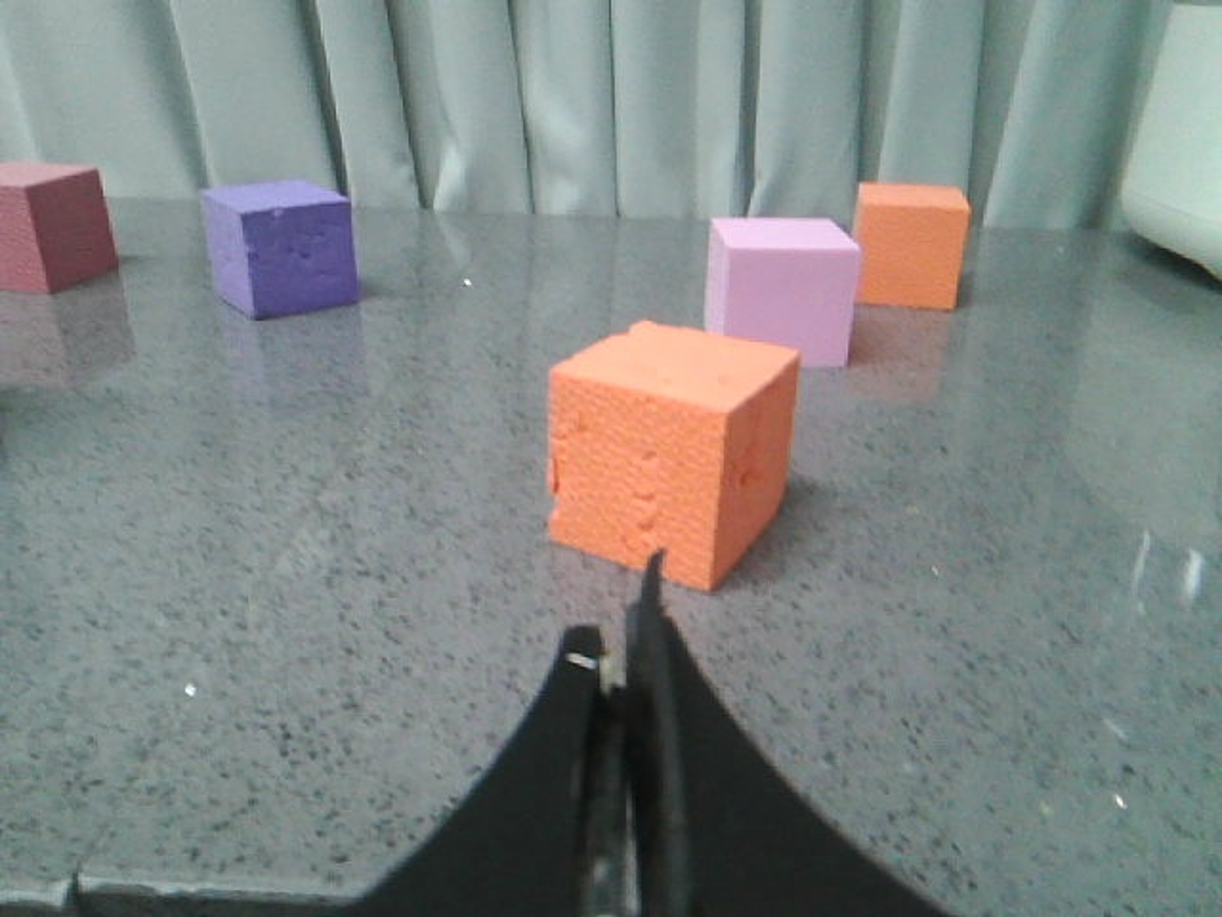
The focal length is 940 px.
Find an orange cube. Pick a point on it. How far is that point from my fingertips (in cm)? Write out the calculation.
Where the fingertips would meet: at (629, 694), depth: about 11.7 cm
Orange cube: at (673, 419), depth: about 27.0 cm
Ahead = object depth - fingertip depth = 27.0 - 11.7 = 15.3 cm
Right of the fingertips: about 1.7 cm
Down from the fingertips: about -3.7 cm
Total distance = sqrt(ahead^2 + right^2 + down^2) = sqrt(15.3^2 + 1.7^2 + (-3.7)^2) = 15.8 cm
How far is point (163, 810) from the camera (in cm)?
20.8
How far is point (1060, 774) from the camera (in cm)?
22.4
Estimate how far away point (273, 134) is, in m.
0.74
